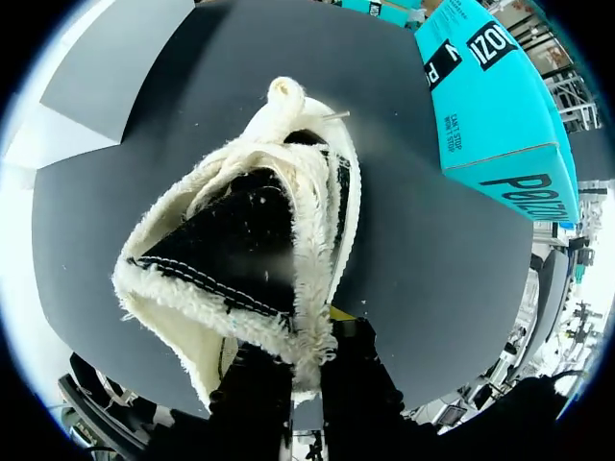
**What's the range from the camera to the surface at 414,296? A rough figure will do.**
About 20 cm.

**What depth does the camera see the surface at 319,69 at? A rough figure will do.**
About 17 cm.

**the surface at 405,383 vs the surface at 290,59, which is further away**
The surface at 405,383.

